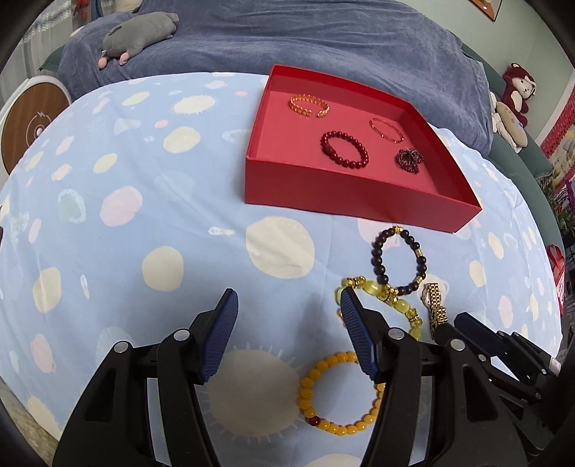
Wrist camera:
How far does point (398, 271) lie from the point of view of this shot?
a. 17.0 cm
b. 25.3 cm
a. 17.0 cm
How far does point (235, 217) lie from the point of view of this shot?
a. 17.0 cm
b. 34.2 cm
a. 17.0 cm
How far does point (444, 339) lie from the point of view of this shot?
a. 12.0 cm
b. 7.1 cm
a. 12.0 cm
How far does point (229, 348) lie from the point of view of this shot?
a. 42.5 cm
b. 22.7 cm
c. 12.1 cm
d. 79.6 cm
c. 12.1 cm
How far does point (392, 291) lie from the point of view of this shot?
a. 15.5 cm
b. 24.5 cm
a. 15.5 cm
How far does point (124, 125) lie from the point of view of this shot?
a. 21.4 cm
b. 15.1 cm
a. 21.4 cm
